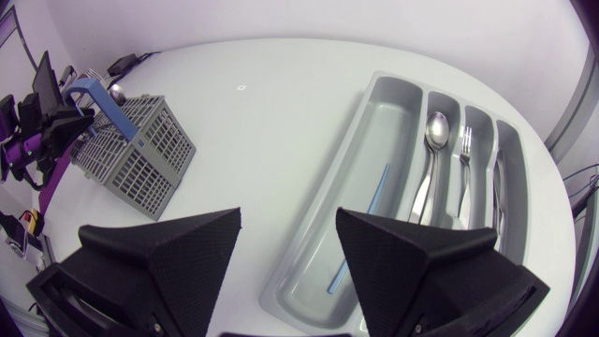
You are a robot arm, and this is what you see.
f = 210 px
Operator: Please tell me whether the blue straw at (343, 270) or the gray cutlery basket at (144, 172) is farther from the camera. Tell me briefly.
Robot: The gray cutlery basket is more distant.
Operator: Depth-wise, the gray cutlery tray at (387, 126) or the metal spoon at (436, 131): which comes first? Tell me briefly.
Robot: The metal spoon is closer.
